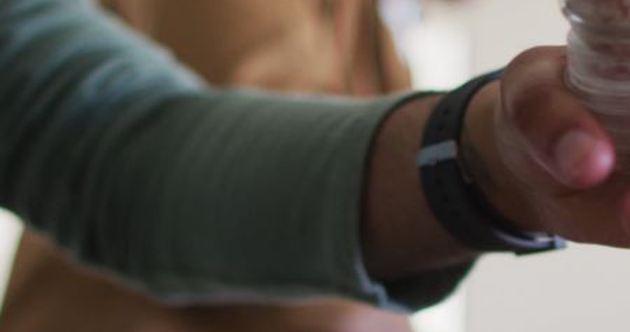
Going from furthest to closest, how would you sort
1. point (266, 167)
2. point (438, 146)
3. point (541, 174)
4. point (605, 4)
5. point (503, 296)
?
1. point (503, 296)
2. point (266, 167)
3. point (438, 146)
4. point (541, 174)
5. point (605, 4)

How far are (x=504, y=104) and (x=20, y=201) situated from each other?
1.43ft

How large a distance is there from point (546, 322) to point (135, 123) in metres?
4.72

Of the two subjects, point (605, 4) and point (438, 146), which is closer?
point (605, 4)

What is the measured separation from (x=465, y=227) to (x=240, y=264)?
0.18 metres

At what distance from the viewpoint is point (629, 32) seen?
0.43 meters

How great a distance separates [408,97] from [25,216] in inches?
10.8

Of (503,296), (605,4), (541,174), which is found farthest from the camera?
(503,296)

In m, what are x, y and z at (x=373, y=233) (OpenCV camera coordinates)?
(0.03, 0.03, 0.68)

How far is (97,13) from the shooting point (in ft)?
2.95

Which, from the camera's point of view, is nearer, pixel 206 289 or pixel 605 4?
pixel 605 4

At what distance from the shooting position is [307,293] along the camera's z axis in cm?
72

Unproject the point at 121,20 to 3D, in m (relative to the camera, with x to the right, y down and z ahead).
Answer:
(-0.16, -0.12, 1.27)

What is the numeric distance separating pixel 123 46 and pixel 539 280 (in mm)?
4643

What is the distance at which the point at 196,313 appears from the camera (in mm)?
1151

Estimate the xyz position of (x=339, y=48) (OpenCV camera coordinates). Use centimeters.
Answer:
(2, -10, 129)

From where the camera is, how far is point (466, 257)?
0.64 metres

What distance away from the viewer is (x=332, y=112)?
0.73m

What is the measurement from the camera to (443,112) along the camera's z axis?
608 mm

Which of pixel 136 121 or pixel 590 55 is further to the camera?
pixel 136 121

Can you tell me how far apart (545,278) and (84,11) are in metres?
4.62

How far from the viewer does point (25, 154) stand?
2.75 feet

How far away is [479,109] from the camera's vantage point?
0.59 m
